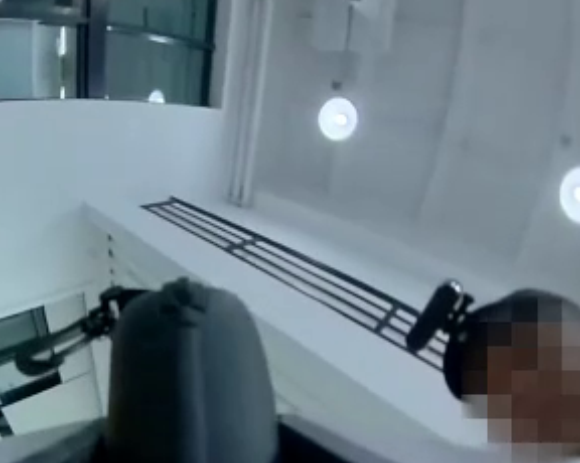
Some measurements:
Operator: I need the actual distance from the spot at (202,45) to the spot at (49,246), not the on-screen one.
A. 16.1ft
B. 10.2ft
Robot: B
Operator: The spot at (127,33) is how far from the spot at (335,95)?
A. 8.3ft
B. 5.1ft
C. 22.3ft
D. 13.6ft
Robot: A
Operator: Which is nearer to the camera, would you say: the spot at (335,95) or the spot at (49,246)?
A. the spot at (335,95)
B. the spot at (49,246)
Robot: B
Operator: For this image, is the camera closer to the spot at (127,33) or not, when compared with the spot at (458,240)?
A. No
B. Yes
Robot: B
Operator: I need the actual distance from the spot at (458,240) to the spot at (133,194), not the on-screen one.
A. 12.0ft
B. 17.2ft
Robot: A
